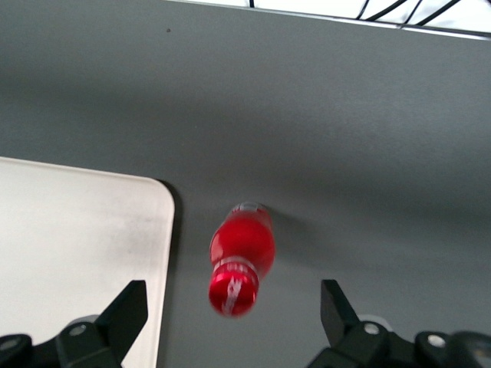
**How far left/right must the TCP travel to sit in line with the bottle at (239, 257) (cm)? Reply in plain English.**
That's 0.4 centimetres to the right.

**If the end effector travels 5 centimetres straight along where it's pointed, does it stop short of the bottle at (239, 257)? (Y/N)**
N

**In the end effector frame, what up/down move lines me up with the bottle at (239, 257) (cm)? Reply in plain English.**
0.7 centimetres up.

